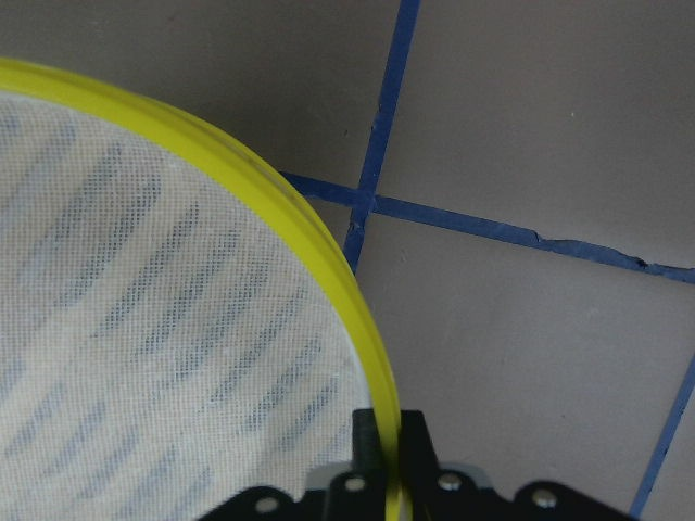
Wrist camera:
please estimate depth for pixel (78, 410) The distance between the lens and pixel (78, 410) is 17.3 cm.
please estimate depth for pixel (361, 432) The distance between the lens and pixel (361, 432) is 14.2 cm.
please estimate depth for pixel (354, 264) The distance between the lens and pixel (354, 264) is 28.3 cm.
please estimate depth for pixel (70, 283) The distance between the lens and pixel (70, 283) is 16.4 cm.
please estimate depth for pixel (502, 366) The distance between the lens and pixel (502, 366) is 30.7 cm.
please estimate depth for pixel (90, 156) The distance between the lens and pixel (90, 156) is 14.8 cm.
